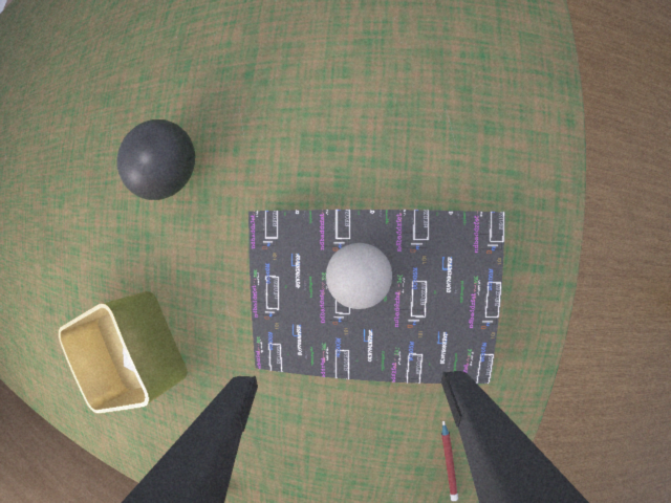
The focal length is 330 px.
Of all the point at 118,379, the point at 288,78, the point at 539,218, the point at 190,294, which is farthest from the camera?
the point at 118,379

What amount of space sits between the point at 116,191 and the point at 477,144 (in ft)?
1.11

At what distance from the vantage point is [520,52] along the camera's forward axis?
201mm

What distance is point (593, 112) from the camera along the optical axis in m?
0.88

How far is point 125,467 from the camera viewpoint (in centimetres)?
33.6

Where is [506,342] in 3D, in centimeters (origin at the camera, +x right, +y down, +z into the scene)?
(13.2, 7.0, 22.5)

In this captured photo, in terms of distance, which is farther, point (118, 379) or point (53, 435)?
point (53, 435)

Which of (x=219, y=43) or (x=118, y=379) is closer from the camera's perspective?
(x=219, y=43)

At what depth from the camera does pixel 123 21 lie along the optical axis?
0.27m

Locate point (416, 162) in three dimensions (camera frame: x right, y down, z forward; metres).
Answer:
(0.059, -0.064, 0.228)

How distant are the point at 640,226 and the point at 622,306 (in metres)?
0.31

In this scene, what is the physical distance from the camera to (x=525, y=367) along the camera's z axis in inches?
8.76

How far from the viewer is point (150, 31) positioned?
0.27 metres

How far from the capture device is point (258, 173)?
9.95 inches

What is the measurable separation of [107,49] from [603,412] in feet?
5.89

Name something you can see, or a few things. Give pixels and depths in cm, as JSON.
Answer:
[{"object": "bin", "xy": [105, 353], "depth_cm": 30.2}, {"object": "book", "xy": [416, 310], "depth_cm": 21.3}, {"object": "pen", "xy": [449, 462], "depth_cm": 23.4}, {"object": "ball", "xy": [359, 276], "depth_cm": 17.8}]

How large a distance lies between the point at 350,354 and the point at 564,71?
0.28 metres

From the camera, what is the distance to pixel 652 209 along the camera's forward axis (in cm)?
84.9
